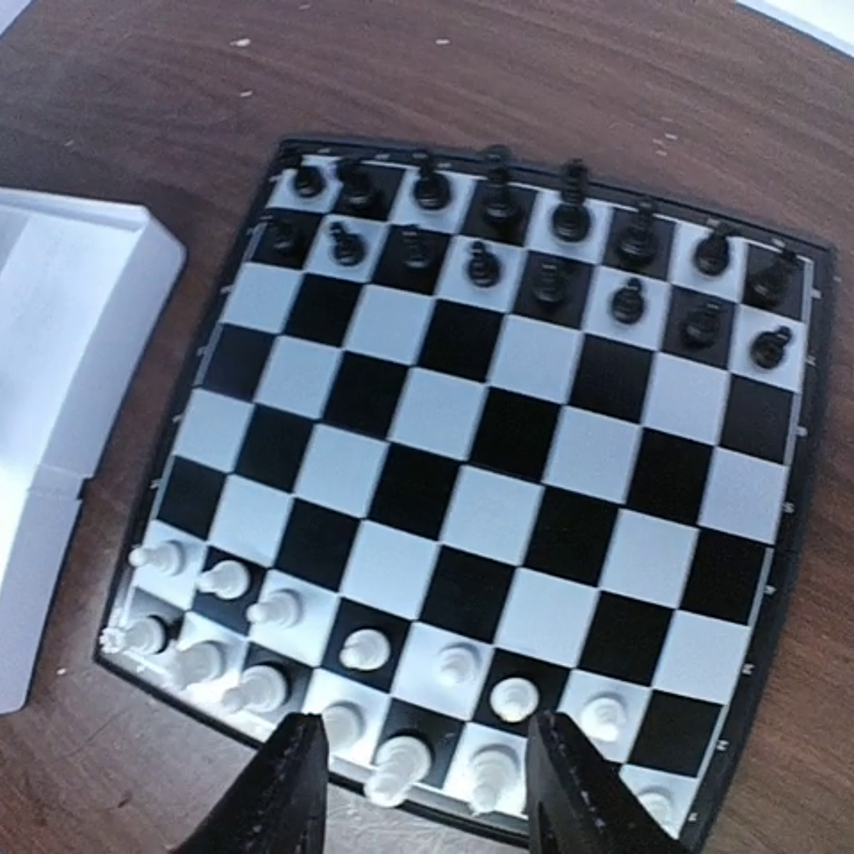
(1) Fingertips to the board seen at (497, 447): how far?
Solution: 150 mm
